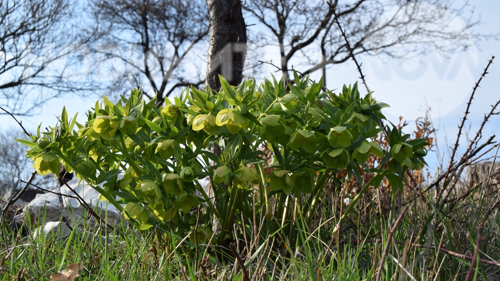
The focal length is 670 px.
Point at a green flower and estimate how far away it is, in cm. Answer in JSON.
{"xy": [367, 151], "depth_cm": 103.8}
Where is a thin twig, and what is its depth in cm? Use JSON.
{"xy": [460, 128], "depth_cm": 143.6}
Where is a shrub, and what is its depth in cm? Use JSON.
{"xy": [238, 159], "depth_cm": 107.6}
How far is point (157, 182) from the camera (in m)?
1.056
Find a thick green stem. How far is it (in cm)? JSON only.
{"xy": [94, 186], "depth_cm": 110.0}
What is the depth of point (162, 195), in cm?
106.5
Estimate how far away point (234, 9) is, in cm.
154.4
